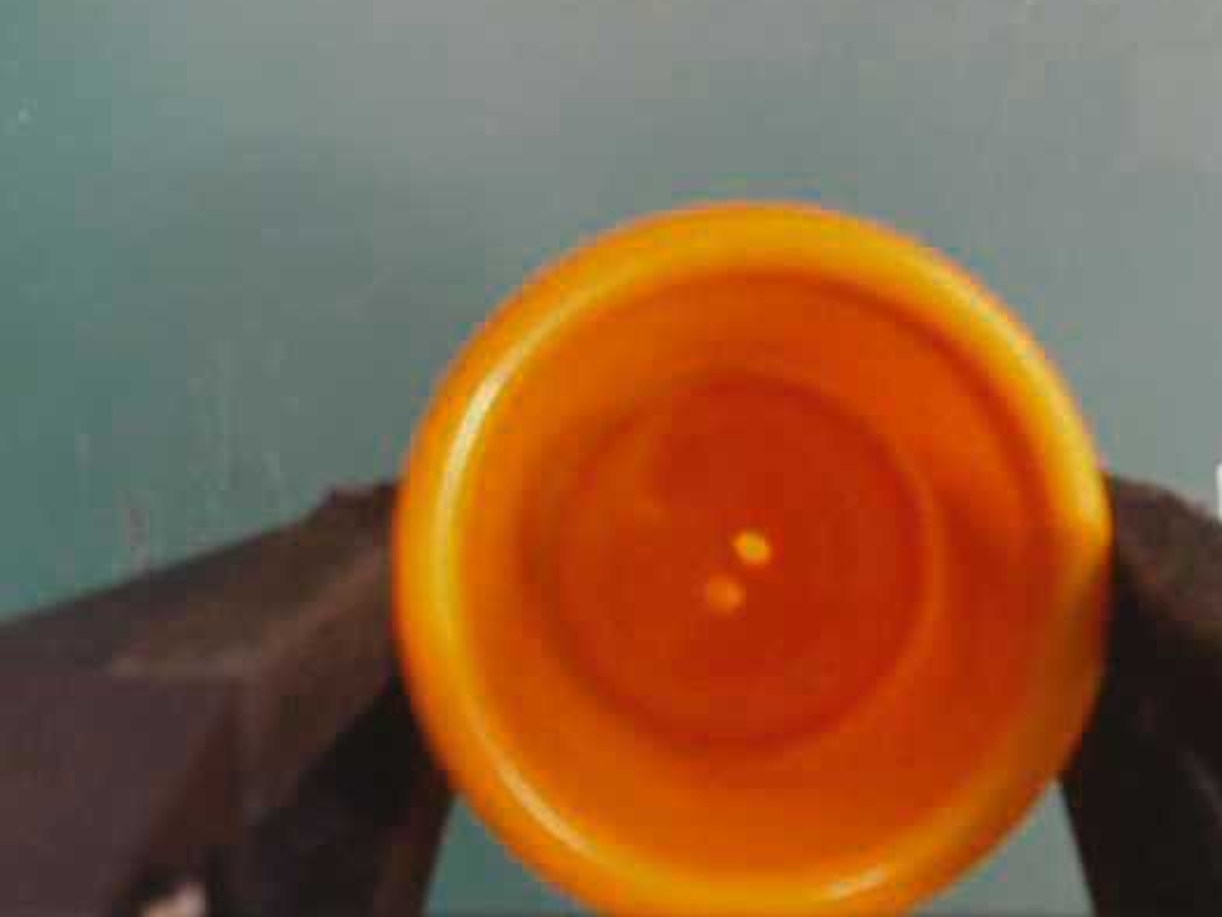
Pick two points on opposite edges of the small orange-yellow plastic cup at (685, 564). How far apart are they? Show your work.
Physical size ≈ 5.6 cm
Opposite edges: (397, 564), (1106, 564)
Size in pixels = 1106 - 397 = 709 px
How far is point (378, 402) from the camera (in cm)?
24.2
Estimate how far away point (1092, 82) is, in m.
0.245
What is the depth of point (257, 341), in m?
0.243
